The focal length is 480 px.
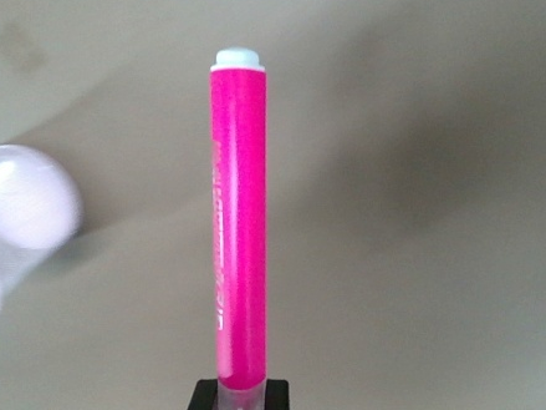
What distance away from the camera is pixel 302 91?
0.894 feet

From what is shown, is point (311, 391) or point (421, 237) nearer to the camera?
point (421, 237)

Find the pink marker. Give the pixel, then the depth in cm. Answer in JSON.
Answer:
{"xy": [239, 222], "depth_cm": 13.3}

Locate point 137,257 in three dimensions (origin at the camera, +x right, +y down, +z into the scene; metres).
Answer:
(-0.098, 0.038, 0.345)

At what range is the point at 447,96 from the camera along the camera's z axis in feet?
0.86

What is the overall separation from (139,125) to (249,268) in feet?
0.62

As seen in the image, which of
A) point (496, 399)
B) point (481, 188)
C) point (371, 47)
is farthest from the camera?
point (496, 399)

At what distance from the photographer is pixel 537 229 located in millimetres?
287

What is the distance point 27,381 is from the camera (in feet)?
1.42

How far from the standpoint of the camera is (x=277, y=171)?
297mm

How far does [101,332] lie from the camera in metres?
0.39

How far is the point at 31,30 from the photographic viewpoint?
281mm

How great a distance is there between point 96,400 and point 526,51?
428mm

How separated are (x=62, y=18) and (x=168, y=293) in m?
0.19

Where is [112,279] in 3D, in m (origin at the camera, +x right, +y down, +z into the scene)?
(-0.121, 0.056, 0.359)

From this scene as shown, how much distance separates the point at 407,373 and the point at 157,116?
0.26 meters

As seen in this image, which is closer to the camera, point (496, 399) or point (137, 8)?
point (137, 8)

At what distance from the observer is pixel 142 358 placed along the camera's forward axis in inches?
15.50
